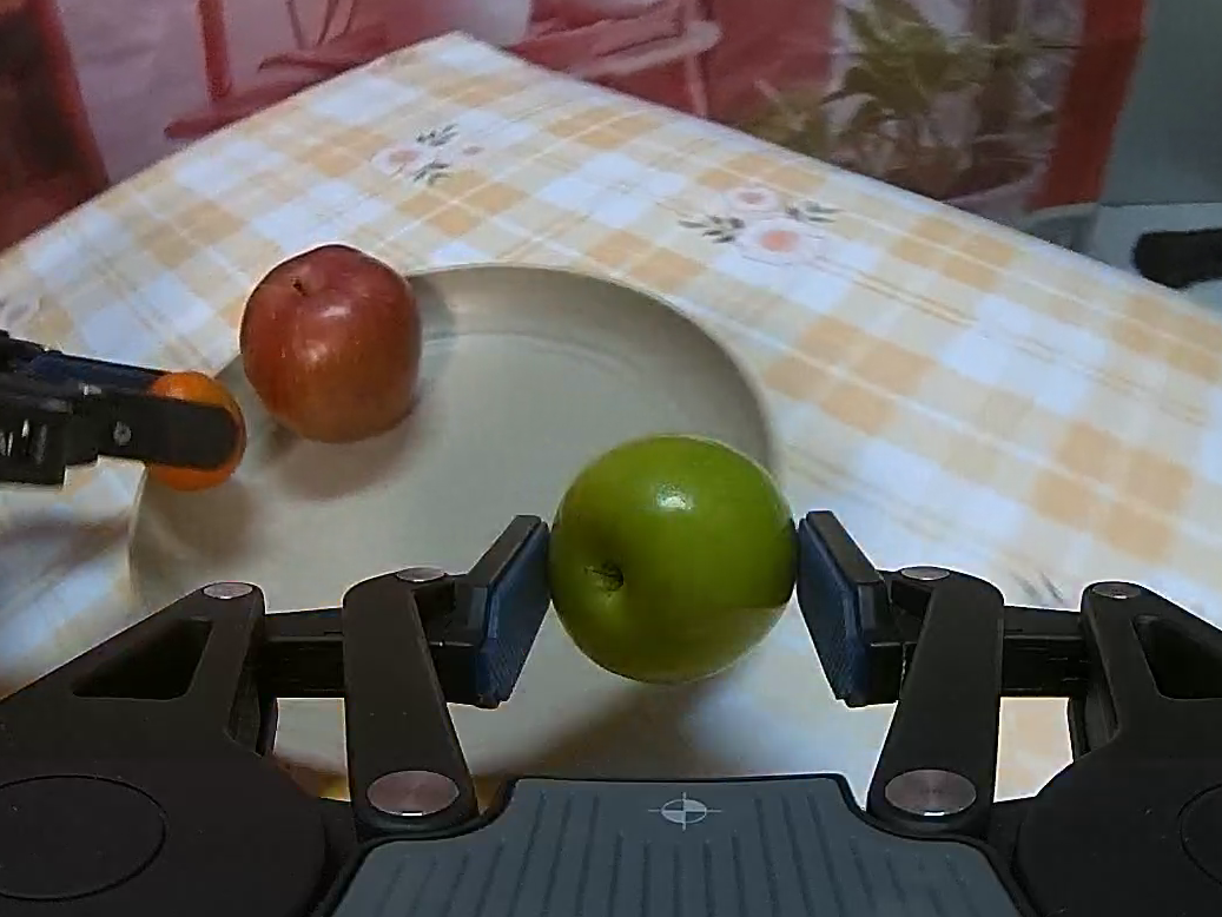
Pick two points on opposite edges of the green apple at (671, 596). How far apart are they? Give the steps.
True size ≈ 3.9 cm
Opposite edges: (671, 434), (671, 684)
Apparent size = 684 - 434 = 250 px
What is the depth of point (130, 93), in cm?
58.3
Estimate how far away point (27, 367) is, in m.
0.207
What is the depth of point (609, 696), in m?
0.206
